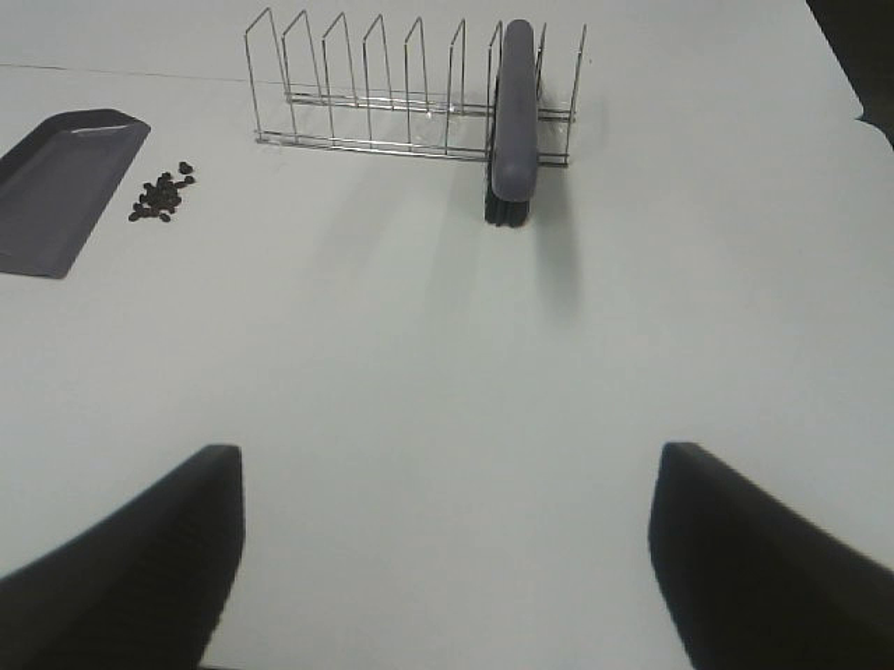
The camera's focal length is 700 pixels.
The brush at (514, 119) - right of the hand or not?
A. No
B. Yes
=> B.
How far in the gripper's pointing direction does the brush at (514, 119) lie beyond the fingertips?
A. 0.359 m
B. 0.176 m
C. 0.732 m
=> A.
